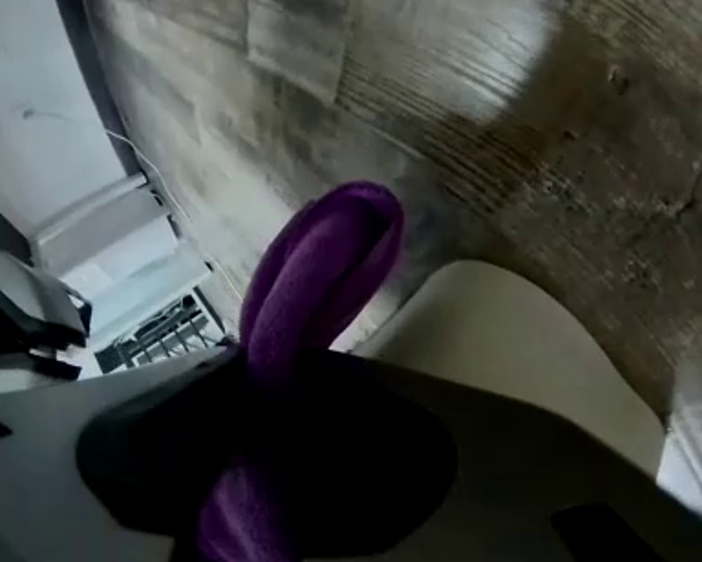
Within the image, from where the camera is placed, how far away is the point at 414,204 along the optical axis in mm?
179

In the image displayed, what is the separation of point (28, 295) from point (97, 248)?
4.414 feet

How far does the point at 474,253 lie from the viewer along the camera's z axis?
0.17 meters

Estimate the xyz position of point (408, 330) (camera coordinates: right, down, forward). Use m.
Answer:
(0.031, 0.027, 0.159)

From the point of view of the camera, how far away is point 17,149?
48.7 cm

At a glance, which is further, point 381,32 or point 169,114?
point 169,114

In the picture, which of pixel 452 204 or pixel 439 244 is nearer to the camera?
pixel 452 204

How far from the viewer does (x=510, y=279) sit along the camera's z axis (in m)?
0.16

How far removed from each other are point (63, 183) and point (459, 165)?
5.036ft

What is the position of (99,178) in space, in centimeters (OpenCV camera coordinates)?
(-121.5, -45.5, 92.4)

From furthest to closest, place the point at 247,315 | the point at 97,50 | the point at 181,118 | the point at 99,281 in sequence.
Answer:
1. the point at 99,281
2. the point at 97,50
3. the point at 181,118
4. the point at 247,315

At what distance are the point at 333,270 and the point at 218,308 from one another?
1918 millimetres

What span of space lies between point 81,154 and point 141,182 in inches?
14.10

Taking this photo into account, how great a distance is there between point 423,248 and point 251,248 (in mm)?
353

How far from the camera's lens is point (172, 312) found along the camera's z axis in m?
2.46

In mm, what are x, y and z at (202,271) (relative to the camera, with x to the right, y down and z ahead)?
(-586, -17, 1006)

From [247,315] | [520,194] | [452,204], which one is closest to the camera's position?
[247,315]

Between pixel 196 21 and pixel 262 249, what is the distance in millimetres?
336

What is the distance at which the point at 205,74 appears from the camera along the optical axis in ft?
0.74

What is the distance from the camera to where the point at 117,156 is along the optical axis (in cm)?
91.9

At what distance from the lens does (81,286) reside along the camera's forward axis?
979mm

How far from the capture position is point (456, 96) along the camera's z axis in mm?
117

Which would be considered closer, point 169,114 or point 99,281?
point 169,114
